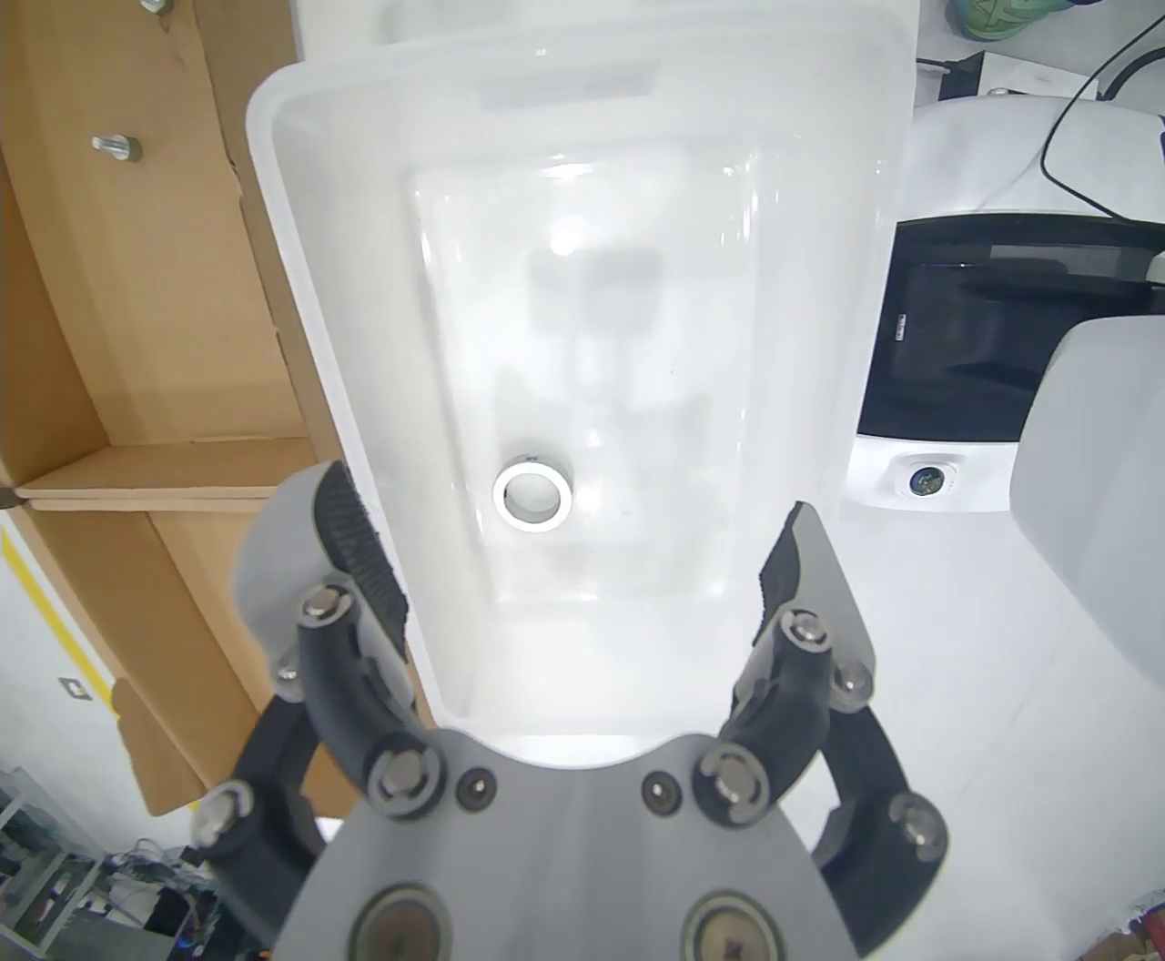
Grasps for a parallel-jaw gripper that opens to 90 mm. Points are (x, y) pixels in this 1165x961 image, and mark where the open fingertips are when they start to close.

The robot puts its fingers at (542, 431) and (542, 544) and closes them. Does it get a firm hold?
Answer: Yes

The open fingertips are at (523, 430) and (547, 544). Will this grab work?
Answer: Yes

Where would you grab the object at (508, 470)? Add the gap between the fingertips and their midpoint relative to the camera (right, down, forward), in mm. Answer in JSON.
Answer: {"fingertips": [[531, 439], [533, 538]], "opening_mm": 71, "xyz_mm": [-23, 3, 281]}

